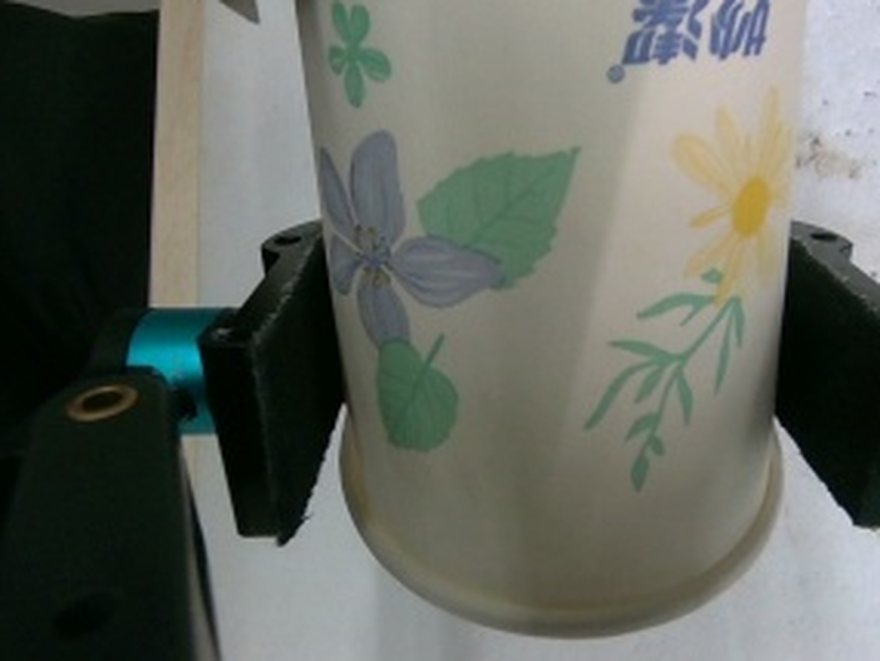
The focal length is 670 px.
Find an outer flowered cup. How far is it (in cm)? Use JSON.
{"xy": [552, 75], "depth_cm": 6.4}
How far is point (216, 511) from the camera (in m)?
0.155
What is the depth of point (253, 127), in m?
0.182
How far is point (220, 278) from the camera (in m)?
0.170
